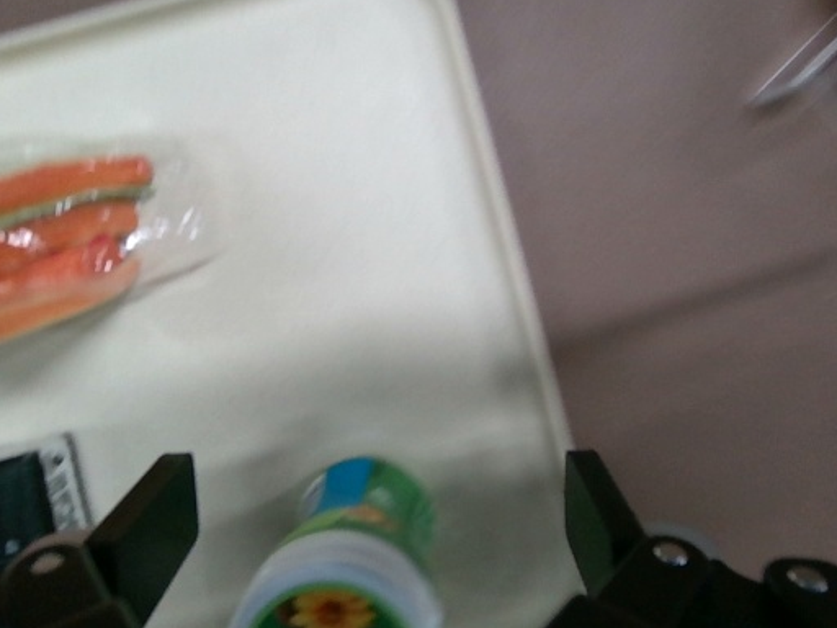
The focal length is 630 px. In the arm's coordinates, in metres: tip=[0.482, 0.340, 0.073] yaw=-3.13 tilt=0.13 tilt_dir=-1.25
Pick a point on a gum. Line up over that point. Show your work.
Gum: pixel (357, 543)
Spot straight below the gripper: (410, 382)
Error right in the image ≈ -0.009 m
Error up in the image ≈ -0.027 m
Image right, in the arm's axes = (cos(yaw), sin(yaw)) = (cos(-3.13), sin(-3.13)) = (-1.000, -0.012)
Image up, in the arm's axes = (-sin(yaw), cos(yaw)) = (0.012, -1.000)
Move = error right × image right + error up × image up = -0.009 × (-1.000, -0.012) + (-0.027) × (0.012, -1.000) = (0.009, 0.027) m
New position = tip + move = (0.482, 0.340) + (0.009, 0.027) = (0.491, 0.367) m
Length of the move = √(0.009² + 0.027²) = 0.028 m
Already lined up (within 0.02 m)? 0.028 ≥ 0.02, so no
